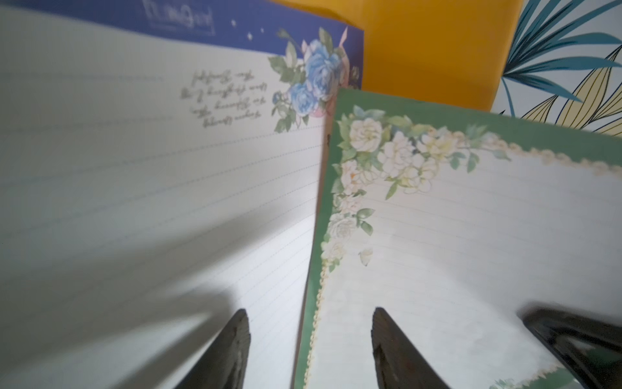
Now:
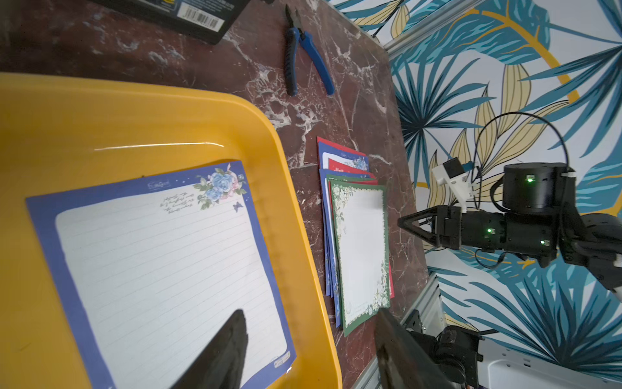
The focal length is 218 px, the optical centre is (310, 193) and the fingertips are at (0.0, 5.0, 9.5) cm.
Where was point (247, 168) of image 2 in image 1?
[368, 55]
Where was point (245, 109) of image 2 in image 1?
out of view
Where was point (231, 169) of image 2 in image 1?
[346, 45]
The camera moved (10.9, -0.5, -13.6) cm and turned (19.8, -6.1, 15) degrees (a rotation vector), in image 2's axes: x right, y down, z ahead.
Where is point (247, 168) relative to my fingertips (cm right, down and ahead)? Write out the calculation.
Match in image 1: (368, 55)
Lens distortion: small
Corrected for the turn = (368, 55) rotated by (-19.8, 6.1, -15) degrees = (359, 131)
Shift in x = 359 - 247 = 112 px
Pixels from centre = 359 - 310 = 49 px
Depth = (focal length * move right - pixels from centre * move ahead) / shift = (218 * 10.9 - 49 * (-13.6)) / 112 = (2376.2 - (-666.4)) / 112 = 3042.6 / 112 = 27.2 cm
Right of the camera ~ -7.9 cm
Down from the camera ~ -2.9 cm
From the fingertips = (right, down, depth) - fingertips = (-7.9, -2.9, 27.2) - (0.0, 5.0, 9.5) = (-7.9, -7.9, 17.7) cm
If I closed now, would that point be between the fingertips? no
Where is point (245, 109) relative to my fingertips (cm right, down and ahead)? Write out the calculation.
Match in image 1: out of view, so can't triangulate
Depth by eye ~ 21.3 cm
Right of the camera ~ -6.4 cm
Down from the camera ~ -7.7 cm
From the fingertips = (right, down, depth) - fingertips = (-6.4, -7.7, 21.3) - (0.0, 5.0, 9.5) = (-6.4, -12.7, 11.8) cm
If I closed now, would that point be between the fingertips? no
